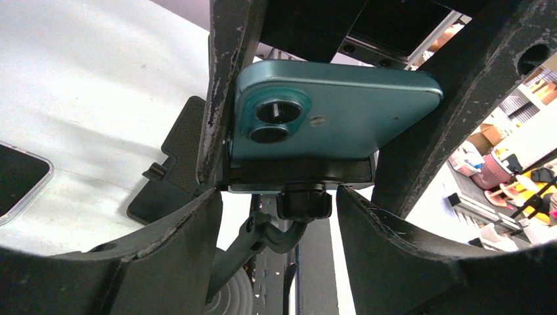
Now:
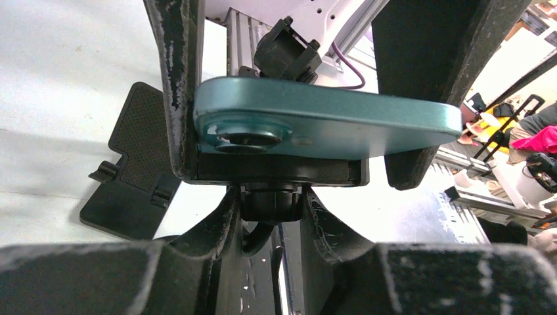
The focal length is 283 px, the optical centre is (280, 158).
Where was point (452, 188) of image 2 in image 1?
[477, 239]
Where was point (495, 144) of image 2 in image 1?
[532, 209]
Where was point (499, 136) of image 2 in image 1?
[537, 201]
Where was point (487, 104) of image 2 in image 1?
[523, 167]
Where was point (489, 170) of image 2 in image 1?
[520, 229]
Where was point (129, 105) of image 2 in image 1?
[183, 115]
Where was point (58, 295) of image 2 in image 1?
on the gripper
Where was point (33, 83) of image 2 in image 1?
[105, 88]
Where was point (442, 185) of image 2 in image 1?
[466, 236]
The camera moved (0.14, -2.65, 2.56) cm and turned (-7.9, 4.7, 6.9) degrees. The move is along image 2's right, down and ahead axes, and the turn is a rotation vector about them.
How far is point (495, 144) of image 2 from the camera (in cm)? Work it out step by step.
Same point in image 1: (532, 209)
Lens distortion: small
With the camera's turn undone = (532, 209) rotated by (7.9, -4.7, -6.9) degrees = (493, 141)
Disparity in y = 141 - 144 = -3 px, too small to triangulate
Depth ≈ 291.1 cm
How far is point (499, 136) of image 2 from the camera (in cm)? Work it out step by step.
Same point in image 1: (537, 201)
Lens distortion: small
With the camera's turn undone = (537, 201) rotated by (7.9, -4.7, -6.9) degrees = (497, 133)
Disparity in y = 133 - 136 = -3 px, too small to triangulate
Depth ≈ 280.5 cm
